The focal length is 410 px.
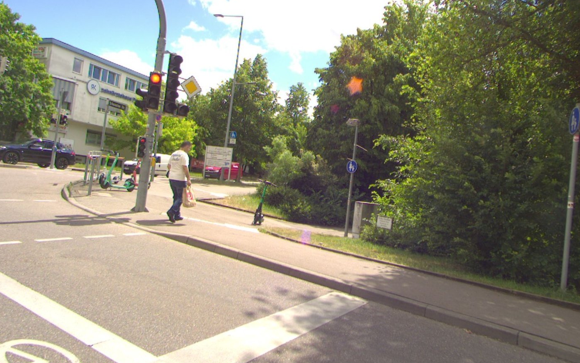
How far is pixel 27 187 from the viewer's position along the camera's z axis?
12.6 meters

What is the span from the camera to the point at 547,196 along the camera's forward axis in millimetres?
7351

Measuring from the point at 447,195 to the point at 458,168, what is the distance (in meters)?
0.67

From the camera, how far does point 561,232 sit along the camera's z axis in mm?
7361

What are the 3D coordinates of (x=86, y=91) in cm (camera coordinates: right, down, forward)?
(-2030, -867, 4233)

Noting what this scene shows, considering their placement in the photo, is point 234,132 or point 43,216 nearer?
point 43,216

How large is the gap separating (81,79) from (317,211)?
32947 mm

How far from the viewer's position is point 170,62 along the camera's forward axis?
31.8 ft

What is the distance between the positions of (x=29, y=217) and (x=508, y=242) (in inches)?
350

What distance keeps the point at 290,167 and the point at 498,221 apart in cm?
1374

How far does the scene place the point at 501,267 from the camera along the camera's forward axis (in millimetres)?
7419

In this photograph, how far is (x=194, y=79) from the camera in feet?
33.9

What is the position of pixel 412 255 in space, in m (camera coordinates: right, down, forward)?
(3.01, 1.73, 9.93)

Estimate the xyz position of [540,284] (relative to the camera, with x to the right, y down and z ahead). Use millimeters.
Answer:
(4582, 1812, 7315)

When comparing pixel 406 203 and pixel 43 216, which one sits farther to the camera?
pixel 406 203

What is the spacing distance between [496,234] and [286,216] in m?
11.9

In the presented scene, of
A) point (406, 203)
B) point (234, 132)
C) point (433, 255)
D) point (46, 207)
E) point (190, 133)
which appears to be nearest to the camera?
point (46, 207)

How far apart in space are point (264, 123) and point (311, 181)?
27.0 ft

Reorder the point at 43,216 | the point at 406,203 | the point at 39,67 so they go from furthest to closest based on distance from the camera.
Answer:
the point at 39,67 > the point at 406,203 > the point at 43,216

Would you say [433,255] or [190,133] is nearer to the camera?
[433,255]

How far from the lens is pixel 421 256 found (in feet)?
33.1

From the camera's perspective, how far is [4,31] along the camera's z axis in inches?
1234

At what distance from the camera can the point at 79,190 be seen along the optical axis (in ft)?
40.4
